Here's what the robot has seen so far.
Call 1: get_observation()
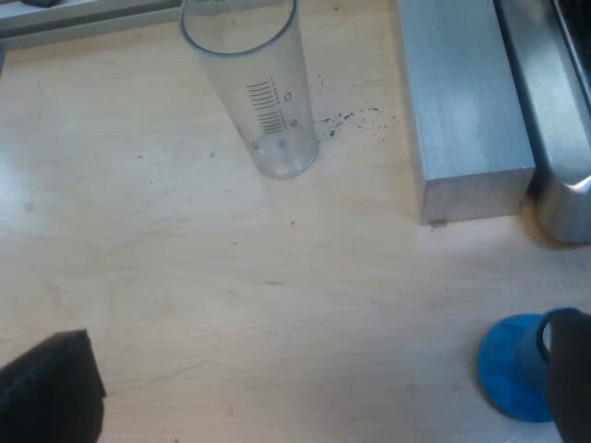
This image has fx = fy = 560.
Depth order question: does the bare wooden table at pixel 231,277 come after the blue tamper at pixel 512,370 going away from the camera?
yes
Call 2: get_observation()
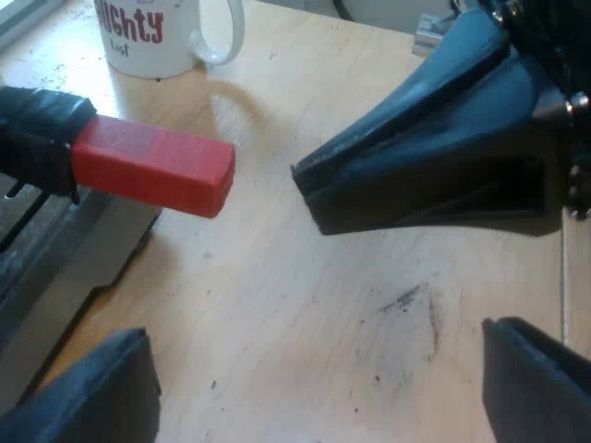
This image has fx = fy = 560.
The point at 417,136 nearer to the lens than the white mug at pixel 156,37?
yes
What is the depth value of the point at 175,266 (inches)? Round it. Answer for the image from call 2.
It's 13 inches away.
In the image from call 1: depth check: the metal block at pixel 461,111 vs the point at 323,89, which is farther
The point at 323,89 is the more distant one.
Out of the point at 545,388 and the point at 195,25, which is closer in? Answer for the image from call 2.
It's the point at 545,388.
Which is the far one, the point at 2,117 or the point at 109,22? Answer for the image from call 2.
The point at 109,22 is farther.
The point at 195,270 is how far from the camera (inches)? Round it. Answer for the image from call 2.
The depth is 13 inches.
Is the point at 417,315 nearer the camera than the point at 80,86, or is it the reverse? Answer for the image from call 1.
It's the point at 417,315.
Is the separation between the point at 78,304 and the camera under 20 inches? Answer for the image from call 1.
yes
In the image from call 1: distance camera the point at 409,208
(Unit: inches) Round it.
12 inches from the camera.
